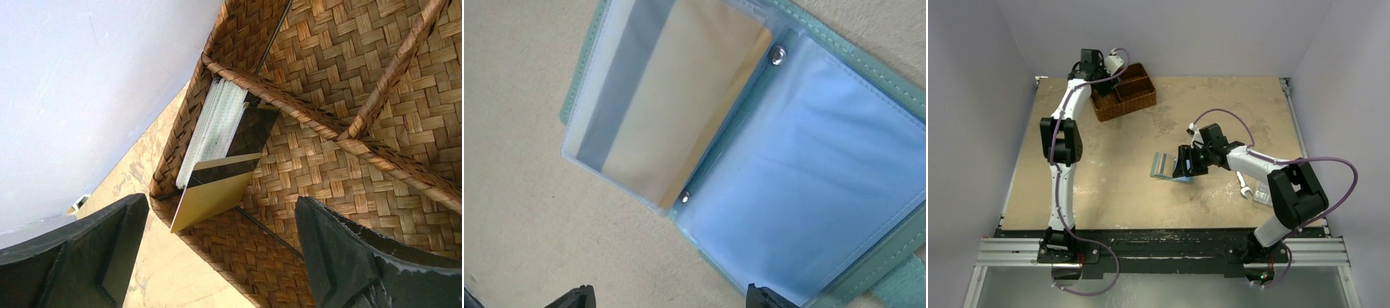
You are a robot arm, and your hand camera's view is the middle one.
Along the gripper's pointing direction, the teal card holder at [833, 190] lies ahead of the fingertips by two centimetres.
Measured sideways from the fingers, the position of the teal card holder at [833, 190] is six centimetres to the right.
